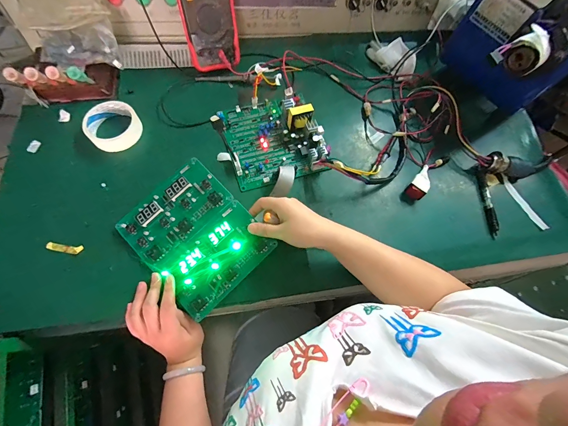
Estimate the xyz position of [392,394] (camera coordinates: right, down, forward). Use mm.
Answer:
(90, 151, 228)

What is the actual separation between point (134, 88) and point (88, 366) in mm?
573

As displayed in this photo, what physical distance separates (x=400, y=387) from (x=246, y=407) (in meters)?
0.15

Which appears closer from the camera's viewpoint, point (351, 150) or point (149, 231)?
point (149, 231)

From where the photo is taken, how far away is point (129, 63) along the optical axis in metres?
0.53

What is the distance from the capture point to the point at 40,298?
0.40 meters

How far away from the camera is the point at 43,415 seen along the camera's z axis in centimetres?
42.6

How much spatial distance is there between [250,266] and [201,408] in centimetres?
21.1

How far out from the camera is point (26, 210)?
1.422ft

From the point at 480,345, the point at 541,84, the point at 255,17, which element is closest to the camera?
the point at 480,345

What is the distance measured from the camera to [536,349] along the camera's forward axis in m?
0.22

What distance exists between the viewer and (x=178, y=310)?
40.3cm

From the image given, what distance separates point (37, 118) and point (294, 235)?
52.0cm

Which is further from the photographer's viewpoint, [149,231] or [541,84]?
[541,84]

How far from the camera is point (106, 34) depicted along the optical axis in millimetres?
497

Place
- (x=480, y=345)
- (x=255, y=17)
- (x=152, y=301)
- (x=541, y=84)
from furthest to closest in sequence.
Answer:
(x=255, y=17), (x=541, y=84), (x=152, y=301), (x=480, y=345)

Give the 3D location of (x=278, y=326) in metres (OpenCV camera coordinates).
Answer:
(-0.011, 0.249, 0.598)

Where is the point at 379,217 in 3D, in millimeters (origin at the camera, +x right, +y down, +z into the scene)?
(172, 8, 498)

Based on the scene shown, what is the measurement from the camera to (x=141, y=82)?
54.5 centimetres

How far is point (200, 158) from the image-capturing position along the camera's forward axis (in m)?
0.50

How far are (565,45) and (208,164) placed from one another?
567 millimetres

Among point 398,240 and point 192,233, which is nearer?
point 192,233

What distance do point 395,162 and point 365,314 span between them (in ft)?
1.06
